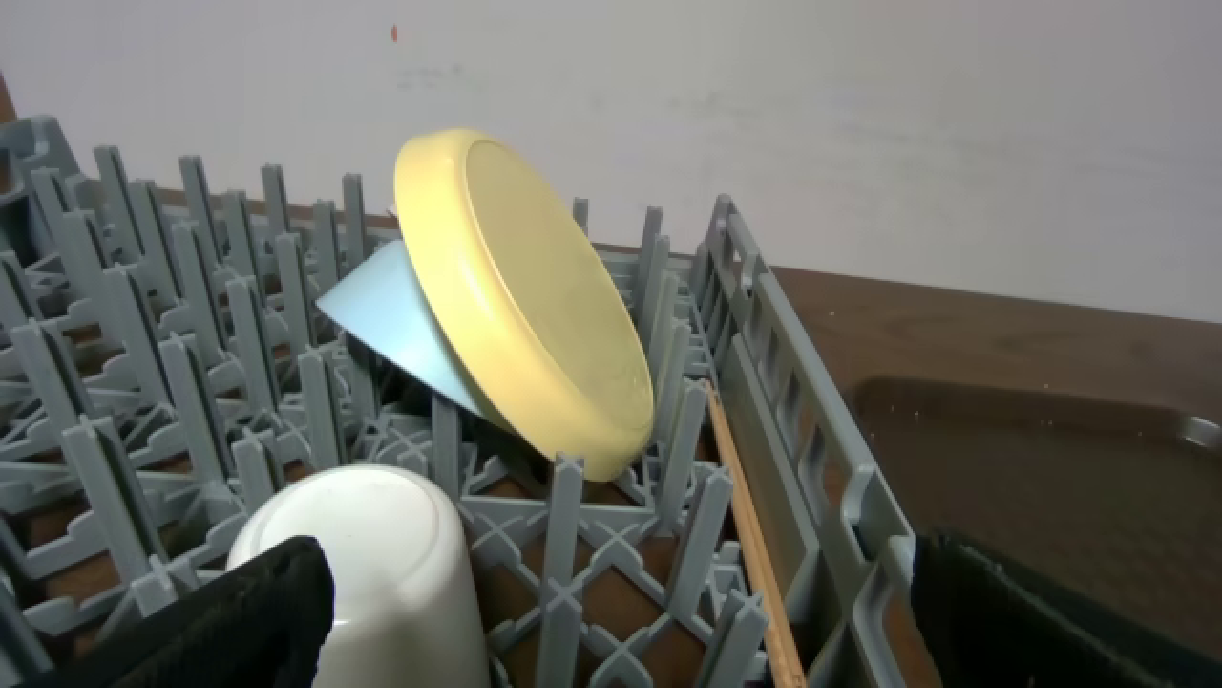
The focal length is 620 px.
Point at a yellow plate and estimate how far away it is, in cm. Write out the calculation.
Position in the image: (516, 279)
Edges: (422, 136), (627, 465)
Size in pixels = sqrt((627 - 422)^2 + (465 - 136)^2) = 388 px
True size ≈ 16.4 cm
Depth = focal length * true size / size in pixels = 620 * 16.4 / 388 = 26.2 cm
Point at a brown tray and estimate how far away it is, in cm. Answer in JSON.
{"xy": [1072, 478], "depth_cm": 39.2}
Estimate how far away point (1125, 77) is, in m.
0.53
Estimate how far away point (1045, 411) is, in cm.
44.5
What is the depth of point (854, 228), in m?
0.60
